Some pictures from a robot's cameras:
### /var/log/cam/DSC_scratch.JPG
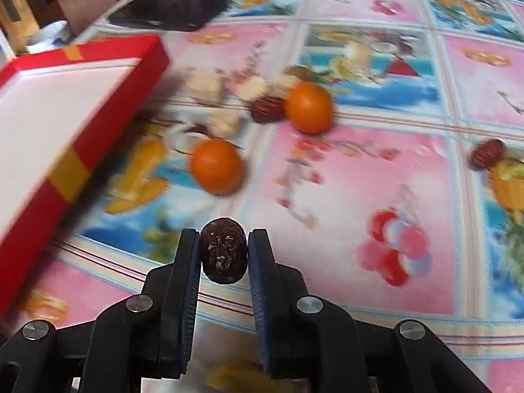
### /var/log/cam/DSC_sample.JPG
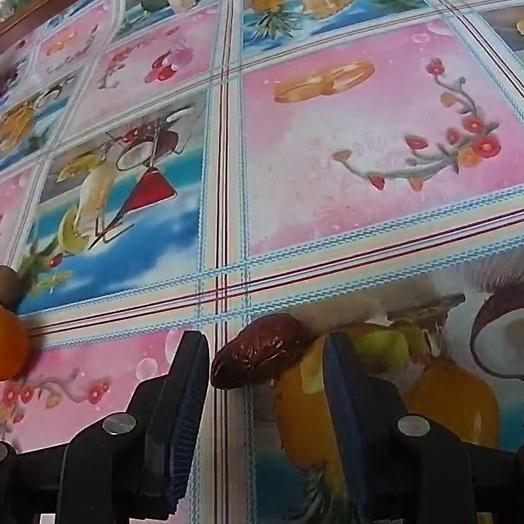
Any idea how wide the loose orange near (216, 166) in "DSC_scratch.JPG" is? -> Just about 0.037 m.
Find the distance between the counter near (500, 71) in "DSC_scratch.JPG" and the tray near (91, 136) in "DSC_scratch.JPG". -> Just about 0.349 m.
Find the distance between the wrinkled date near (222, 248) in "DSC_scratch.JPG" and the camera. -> Roughly 0.116 m.
